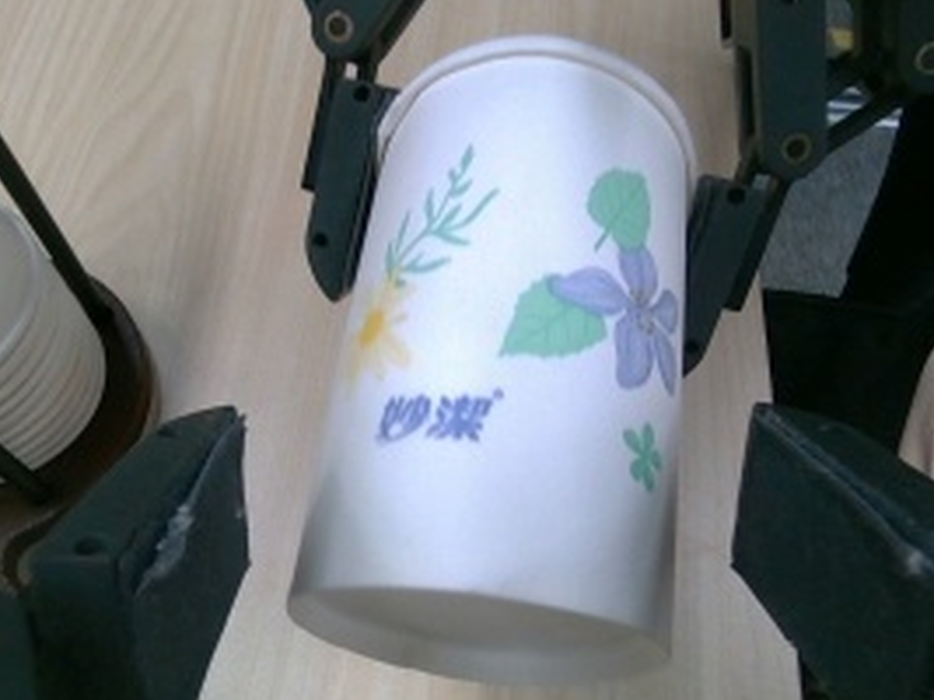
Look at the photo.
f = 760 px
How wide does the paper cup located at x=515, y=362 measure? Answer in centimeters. About 5 centimeters
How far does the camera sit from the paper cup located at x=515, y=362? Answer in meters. About 0.10 meters
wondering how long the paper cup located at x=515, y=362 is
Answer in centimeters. About 10 centimeters
